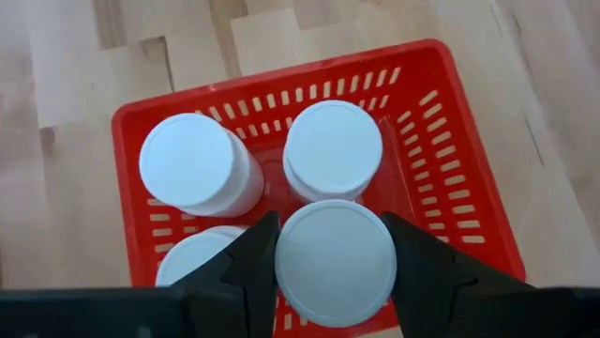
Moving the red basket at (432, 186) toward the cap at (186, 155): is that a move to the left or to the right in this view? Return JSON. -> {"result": "left"}
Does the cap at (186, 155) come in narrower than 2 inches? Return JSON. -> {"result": true}
